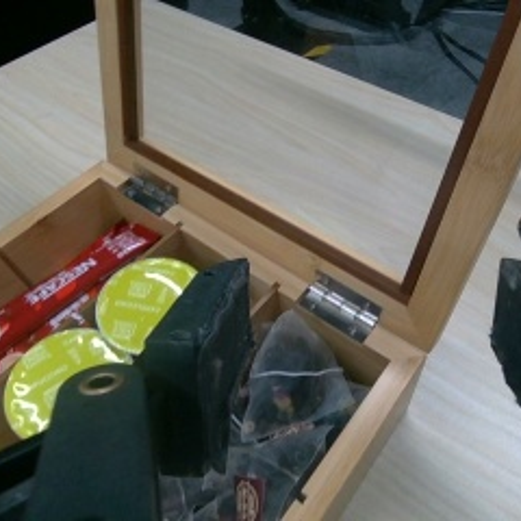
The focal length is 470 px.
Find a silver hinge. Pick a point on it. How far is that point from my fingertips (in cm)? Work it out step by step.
Where the fingertips would meet: at (368, 287), depth ≈ 11.2 cm
Silver hinge: at (331, 298), depth ≈ 23.2 cm
Ahead = object depth − fingertip depth = 23.2 − 11.2 = 12.0 cm
Right of the fingertips ≈ -0.9 cm
Down from the fingertips ≈ 1.2 cm
Straight-line distance = √(ahead² + right² + down²) = √(12.0² + (-0.9)² + 1.2²) = 12.1 cm
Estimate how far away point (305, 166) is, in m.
0.227
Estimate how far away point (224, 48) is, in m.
0.231
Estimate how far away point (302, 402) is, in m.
0.215
